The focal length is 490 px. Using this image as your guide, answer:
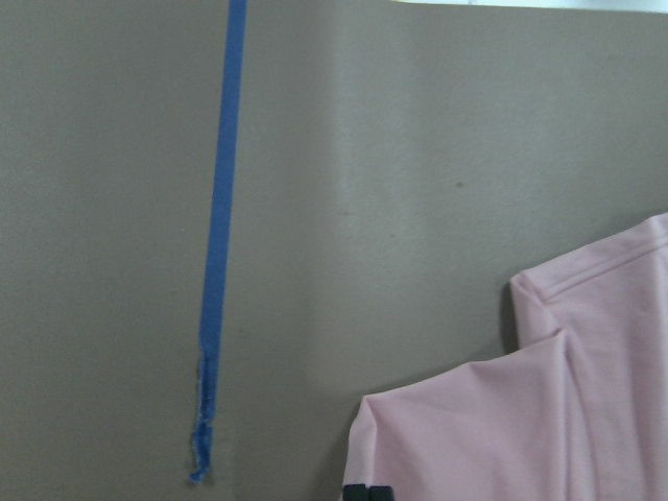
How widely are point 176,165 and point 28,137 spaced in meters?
0.078

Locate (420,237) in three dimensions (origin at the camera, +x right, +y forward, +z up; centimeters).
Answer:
(4.3, 24.2, 0.8)

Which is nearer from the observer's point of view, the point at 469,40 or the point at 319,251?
the point at 319,251

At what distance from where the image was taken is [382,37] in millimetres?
277

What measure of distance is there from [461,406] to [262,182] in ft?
0.471

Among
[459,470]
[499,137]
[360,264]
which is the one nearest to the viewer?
[459,470]

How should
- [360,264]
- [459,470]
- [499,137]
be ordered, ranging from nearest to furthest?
[459,470] → [360,264] → [499,137]

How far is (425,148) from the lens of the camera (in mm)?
257

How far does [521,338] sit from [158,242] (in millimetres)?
179

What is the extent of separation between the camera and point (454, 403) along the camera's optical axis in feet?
0.715

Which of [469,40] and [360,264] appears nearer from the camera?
[360,264]

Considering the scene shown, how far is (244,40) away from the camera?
272 millimetres

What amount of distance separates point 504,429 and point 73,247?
0.217 m

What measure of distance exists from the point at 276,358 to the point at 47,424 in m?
0.101

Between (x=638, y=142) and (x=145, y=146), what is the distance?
26.3 centimetres

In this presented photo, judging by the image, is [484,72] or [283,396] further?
[484,72]

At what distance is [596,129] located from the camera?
26.5 centimetres

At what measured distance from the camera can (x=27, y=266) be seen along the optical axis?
228 mm

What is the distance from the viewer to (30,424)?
0.681ft

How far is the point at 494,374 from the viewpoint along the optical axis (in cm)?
22.3

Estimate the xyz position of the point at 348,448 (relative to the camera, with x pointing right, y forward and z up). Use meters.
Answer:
(0.006, 0.210, -0.084)

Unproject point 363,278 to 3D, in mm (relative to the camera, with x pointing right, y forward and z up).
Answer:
(14, 234, -12)

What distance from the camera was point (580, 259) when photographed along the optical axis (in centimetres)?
24.2
